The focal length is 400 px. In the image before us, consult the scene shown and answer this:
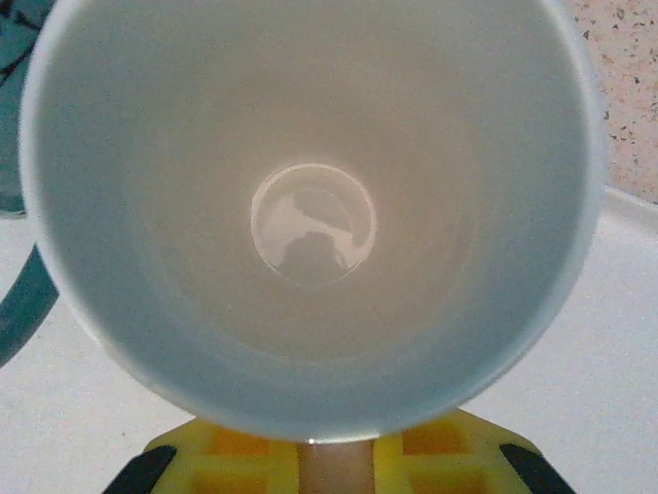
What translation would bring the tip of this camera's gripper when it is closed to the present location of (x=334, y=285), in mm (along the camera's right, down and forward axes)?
(0, -22, 50)

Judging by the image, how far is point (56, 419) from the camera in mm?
152

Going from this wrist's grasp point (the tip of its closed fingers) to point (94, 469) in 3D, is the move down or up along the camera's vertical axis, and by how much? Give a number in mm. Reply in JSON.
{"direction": "down", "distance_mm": 48}

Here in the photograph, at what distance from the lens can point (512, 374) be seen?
0.506ft

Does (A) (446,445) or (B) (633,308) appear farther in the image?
(B) (633,308)

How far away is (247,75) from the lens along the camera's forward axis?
8.7 centimetres

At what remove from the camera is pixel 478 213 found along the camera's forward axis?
0.079 metres

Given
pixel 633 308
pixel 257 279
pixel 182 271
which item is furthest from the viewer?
pixel 633 308

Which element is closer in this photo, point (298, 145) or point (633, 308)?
point (298, 145)

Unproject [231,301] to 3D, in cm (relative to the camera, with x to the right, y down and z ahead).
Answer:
(-2.3, 1.2, 9.5)

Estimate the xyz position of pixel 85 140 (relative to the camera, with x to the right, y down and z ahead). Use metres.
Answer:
(-0.038, -0.017, 0.062)

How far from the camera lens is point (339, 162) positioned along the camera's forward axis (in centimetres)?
13.8

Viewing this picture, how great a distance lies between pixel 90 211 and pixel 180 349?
0.025 m

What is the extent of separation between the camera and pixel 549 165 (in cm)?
6.1

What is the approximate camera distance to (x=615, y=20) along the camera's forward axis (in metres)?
0.167

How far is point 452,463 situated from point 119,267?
0.059 metres

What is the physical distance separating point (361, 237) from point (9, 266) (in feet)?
0.451

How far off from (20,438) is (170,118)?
0.149 m

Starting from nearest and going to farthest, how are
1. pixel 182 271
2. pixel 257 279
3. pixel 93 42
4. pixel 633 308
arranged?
pixel 93 42 < pixel 182 271 < pixel 257 279 < pixel 633 308

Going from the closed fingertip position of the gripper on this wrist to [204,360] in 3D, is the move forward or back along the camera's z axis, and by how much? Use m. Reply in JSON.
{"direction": "back", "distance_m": 0.031}

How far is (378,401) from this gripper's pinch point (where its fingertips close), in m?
0.041

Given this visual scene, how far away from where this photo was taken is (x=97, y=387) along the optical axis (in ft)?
0.502

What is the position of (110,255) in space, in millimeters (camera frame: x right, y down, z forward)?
(-35, 1, 63)

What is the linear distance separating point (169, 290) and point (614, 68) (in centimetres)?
19.3

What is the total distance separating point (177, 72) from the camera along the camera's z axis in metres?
0.075

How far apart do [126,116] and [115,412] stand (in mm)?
128

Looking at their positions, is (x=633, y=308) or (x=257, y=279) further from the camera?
(x=633, y=308)
